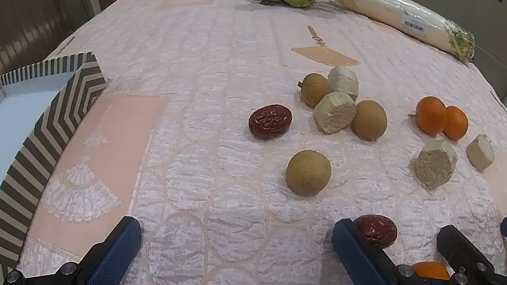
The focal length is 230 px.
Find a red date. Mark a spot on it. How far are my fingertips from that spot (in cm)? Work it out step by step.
Where the fingertips would meet: at (235, 218), depth: about 13.1 cm
Red date: at (271, 121), depth: about 13.9 cm
Forward = object depth - fingertip depth = 13.9 - 13.1 = 0.8 cm
Right of the fingertips: about 2.2 cm
Down from the fingertips: about -5.8 cm
Total distance = sqrt(forward^2 + right^2 + down^2) = sqrt(0.8^2 + 2.2^2 + (-5.8)^2) = 6.3 cm
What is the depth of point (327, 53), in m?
0.221
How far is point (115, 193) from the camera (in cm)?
12.4
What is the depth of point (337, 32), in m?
0.261
